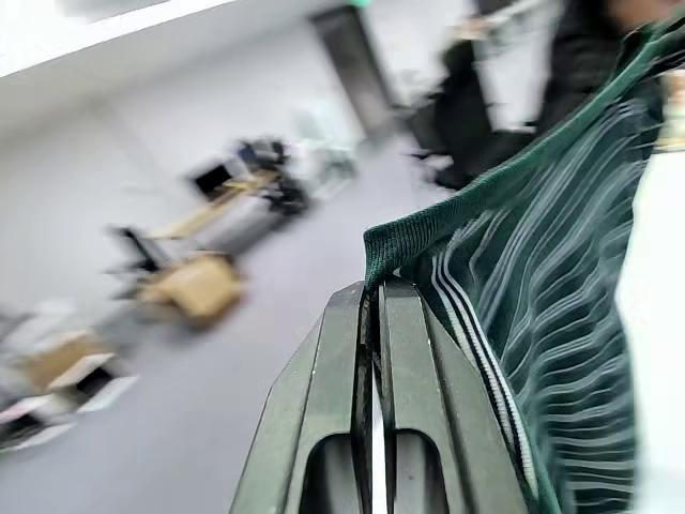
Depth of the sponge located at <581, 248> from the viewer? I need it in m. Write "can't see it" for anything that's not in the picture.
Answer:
can't see it
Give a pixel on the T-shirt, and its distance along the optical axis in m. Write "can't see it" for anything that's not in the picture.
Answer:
<534, 277>, 0.168 metres
